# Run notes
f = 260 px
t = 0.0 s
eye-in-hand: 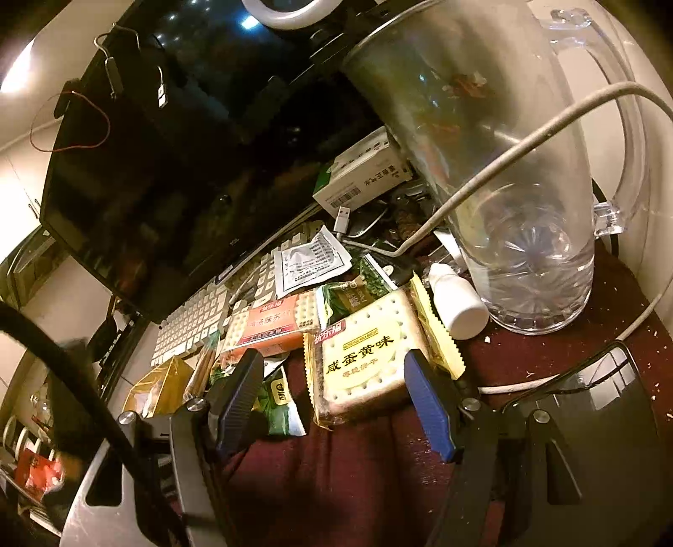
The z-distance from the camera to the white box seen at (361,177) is 0.24m.
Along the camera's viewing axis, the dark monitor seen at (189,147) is 0.27m out.
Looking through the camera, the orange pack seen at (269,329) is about 0.22m away.
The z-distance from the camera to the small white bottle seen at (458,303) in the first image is 0.12m.
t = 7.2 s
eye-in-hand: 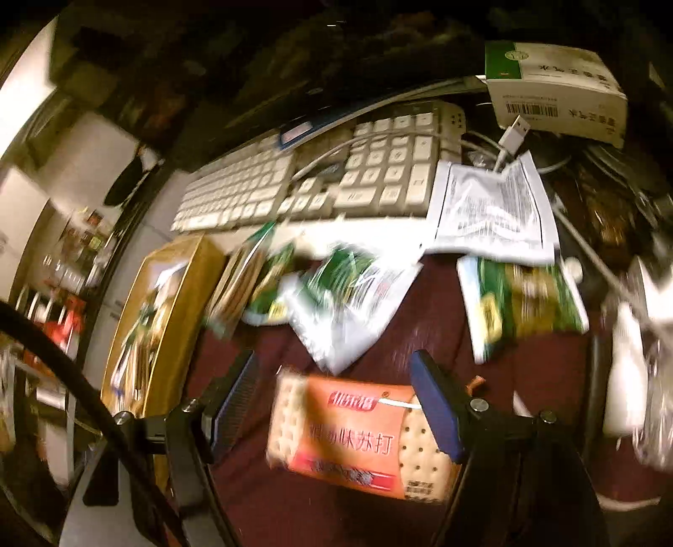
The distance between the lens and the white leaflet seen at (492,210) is 0.13m.
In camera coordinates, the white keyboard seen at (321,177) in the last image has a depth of 0.21m.
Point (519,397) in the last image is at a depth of 0.09m.
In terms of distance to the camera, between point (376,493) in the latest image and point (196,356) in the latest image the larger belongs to point (196,356) in the latest image.
